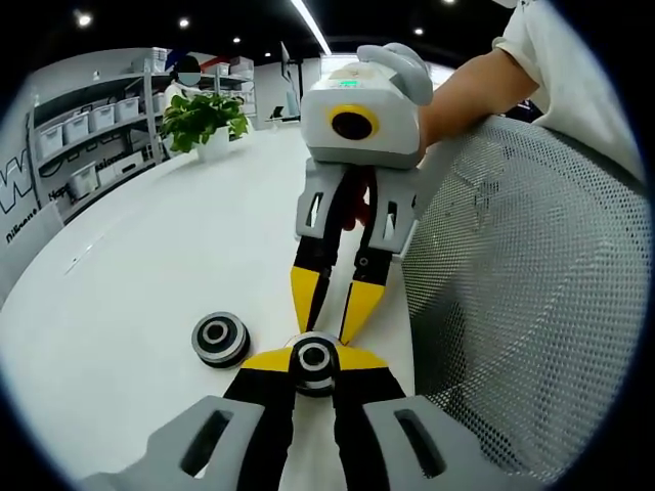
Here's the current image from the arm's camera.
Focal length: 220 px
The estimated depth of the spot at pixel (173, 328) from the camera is 15 cm.
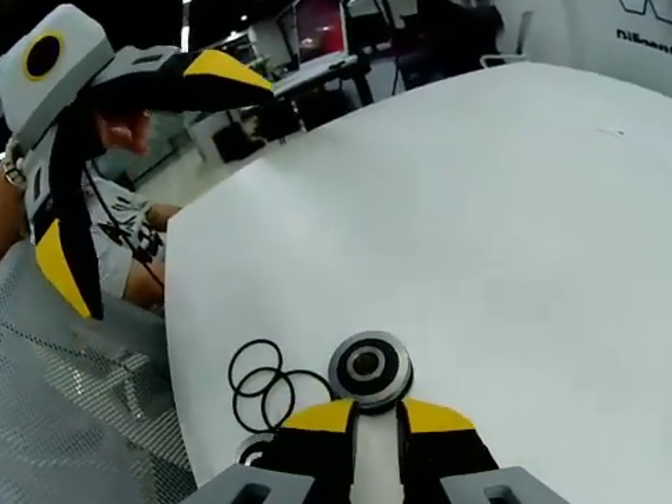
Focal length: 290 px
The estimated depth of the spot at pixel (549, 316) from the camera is 13 cm.
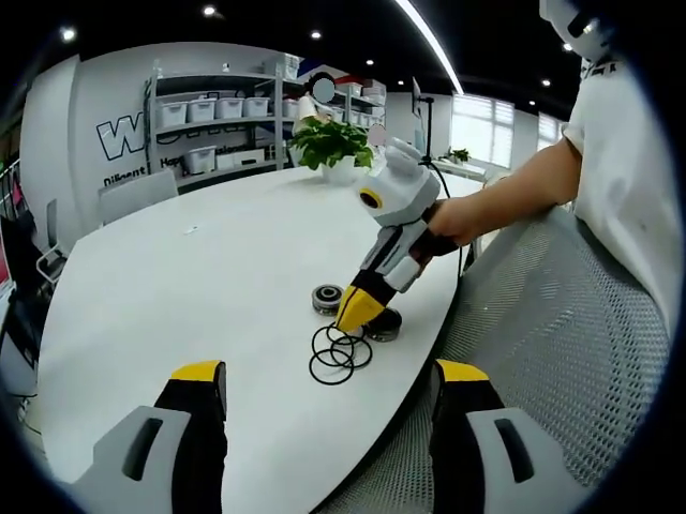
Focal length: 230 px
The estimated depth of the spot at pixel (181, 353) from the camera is 20 cm.
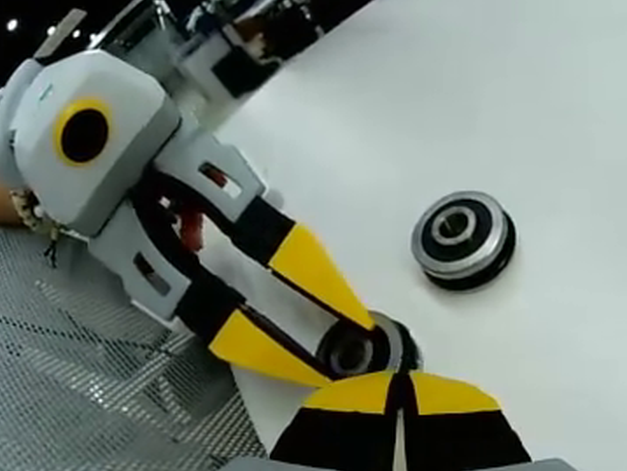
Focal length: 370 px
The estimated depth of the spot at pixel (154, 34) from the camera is 397 cm.
